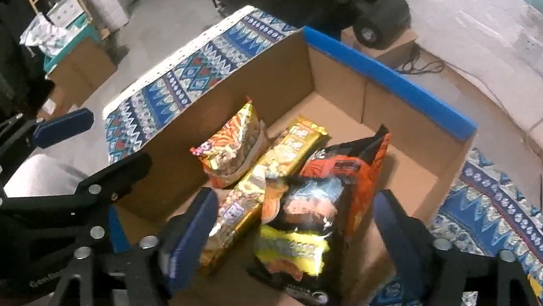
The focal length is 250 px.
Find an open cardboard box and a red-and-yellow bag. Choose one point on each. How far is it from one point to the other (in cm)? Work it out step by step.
Open cardboard box: pixel (386, 80), depth ≈ 23.1 cm
Red-and-yellow bag: pixel (228, 150), depth ≈ 25.0 cm
Difference in the image plane ≈ 17.2 cm
Depth difference = 25.0 - 23.1 = 1.9 cm
Straight-line distance = √(difference in the image plane² + depth difference²) = √(17.2² + 1.9²) = 17.3 cm
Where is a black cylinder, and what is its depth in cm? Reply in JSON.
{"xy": [382, 20], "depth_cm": 69.7}
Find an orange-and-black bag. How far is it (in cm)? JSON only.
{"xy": [346, 166], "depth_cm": 21.4}
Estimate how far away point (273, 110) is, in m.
0.328
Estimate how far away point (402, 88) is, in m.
0.219
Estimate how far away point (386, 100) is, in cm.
25.2
